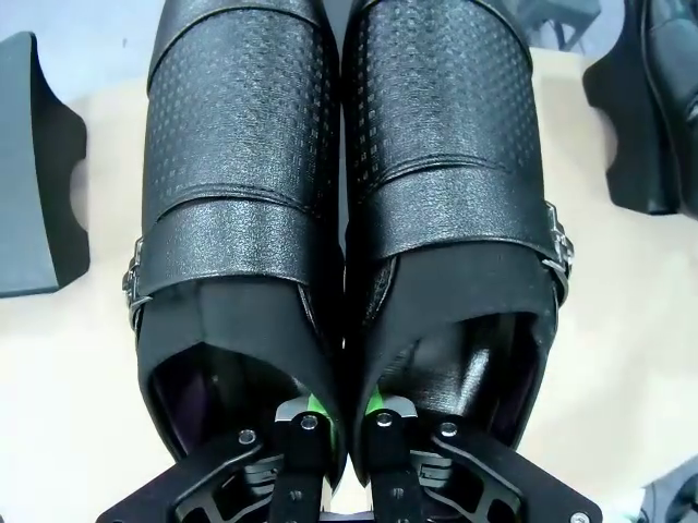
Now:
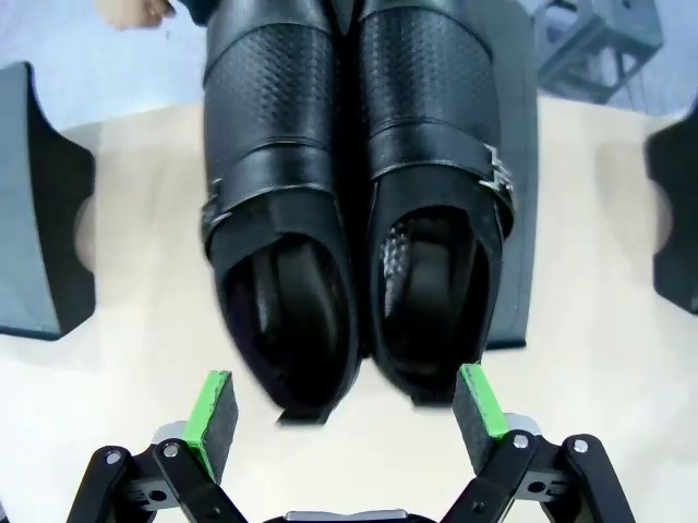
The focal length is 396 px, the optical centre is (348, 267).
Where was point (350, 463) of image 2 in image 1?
hidden
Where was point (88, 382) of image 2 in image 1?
[85, 346]
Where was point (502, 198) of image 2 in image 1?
moved
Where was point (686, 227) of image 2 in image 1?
[630, 140]
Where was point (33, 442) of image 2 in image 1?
[29, 427]
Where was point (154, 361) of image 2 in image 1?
hidden
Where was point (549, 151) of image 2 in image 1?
hidden
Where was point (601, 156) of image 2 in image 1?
[544, 89]
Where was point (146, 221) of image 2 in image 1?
[139, 176]
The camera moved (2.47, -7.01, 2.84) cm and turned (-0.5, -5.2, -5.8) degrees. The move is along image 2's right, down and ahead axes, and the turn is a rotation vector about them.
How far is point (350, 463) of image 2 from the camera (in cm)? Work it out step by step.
Same point in image 1: hidden, so can't triangulate
Depth: about 34.4 cm
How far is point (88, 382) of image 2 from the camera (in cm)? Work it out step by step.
Same point in image 1: (85, 346)
Lens distortion: too large to triangulate
Depth: about 34.7 cm
